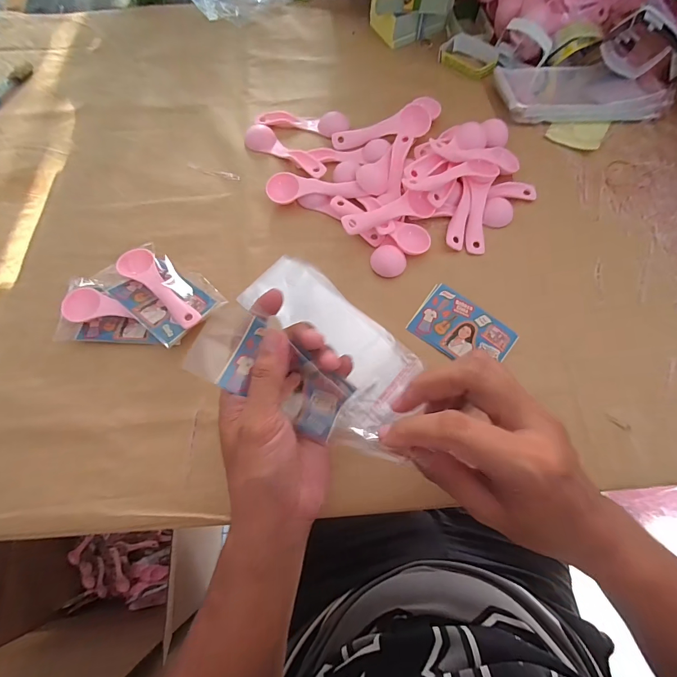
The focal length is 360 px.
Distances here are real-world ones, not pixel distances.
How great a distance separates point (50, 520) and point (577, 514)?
382 mm

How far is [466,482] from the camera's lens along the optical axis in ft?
0.70

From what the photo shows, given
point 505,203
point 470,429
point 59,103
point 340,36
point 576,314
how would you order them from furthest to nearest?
point 340,36 → point 59,103 → point 505,203 → point 576,314 → point 470,429

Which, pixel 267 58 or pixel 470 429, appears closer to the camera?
pixel 470 429

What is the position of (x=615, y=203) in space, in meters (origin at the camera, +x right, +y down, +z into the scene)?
(0.305, -0.149, 0.396)

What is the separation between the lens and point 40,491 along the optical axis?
0.30 meters

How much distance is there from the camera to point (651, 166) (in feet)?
1.35

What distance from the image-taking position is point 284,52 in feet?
1.62

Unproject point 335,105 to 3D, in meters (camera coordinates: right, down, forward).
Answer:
(-0.004, -0.294, 0.455)

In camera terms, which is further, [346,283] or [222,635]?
[346,283]

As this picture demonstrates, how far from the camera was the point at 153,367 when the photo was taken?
0.34 meters

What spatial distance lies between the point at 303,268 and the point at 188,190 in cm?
17.0

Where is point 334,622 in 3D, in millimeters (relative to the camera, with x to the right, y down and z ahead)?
(-4, 299, 379)

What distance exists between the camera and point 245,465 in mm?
227

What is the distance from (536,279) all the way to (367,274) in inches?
6.81

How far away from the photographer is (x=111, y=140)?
1.427 feet

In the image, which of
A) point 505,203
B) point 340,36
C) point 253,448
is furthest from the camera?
point 340,36

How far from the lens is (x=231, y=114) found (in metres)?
0.44

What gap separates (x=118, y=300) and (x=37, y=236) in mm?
138

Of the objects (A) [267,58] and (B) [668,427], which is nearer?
(B) [668,427]

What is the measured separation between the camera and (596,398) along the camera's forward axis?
326 mm

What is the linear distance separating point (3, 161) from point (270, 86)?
1.074ft

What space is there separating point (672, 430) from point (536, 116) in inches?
14.57
